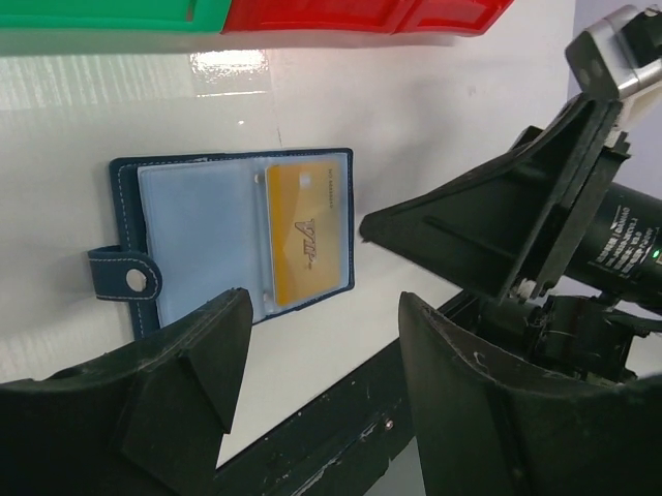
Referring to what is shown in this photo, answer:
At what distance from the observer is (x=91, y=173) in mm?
174

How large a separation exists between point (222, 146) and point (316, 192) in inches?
2.60

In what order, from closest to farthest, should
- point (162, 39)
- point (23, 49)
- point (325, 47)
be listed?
point (23, 49) < point (162, 39) < point (325, 47)

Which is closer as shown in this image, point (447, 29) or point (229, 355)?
point (229, 355)

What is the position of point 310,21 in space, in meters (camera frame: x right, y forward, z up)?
(-0.012, 0.201, 0.116)

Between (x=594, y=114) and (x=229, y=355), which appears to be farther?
(x=594, y=114)

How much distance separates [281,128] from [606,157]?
16.8 cm

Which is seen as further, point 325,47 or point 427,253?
point 325,47

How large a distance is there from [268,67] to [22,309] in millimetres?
169

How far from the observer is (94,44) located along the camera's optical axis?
0.167 meters

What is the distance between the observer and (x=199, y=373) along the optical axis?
0.310ft

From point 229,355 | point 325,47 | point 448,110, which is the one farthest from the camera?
point 448,110

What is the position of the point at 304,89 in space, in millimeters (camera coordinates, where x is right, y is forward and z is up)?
(-19, 247, 99)

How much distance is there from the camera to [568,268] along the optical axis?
21.5 centimetres

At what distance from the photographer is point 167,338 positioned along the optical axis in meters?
0.095

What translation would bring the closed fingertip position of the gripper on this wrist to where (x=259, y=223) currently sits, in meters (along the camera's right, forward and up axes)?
(-0.039, 0.083, 0.032)

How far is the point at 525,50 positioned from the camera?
45.1cm

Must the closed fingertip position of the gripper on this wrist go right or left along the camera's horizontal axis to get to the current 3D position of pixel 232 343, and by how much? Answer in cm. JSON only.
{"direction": "left", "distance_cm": 2.7}

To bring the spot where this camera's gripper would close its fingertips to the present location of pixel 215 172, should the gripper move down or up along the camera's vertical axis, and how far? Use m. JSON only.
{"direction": "up", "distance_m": 0.058}

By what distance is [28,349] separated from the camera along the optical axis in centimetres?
16.9

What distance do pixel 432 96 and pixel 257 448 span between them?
30.5 cm

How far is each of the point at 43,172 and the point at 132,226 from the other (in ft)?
0.131

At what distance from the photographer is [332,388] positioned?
1.042ft

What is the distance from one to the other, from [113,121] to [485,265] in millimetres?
185

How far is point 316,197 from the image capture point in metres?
0.258

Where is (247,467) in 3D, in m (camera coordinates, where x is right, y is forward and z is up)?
(-0.059, 0.269, -0.145)

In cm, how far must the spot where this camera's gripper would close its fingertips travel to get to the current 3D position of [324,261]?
12.4
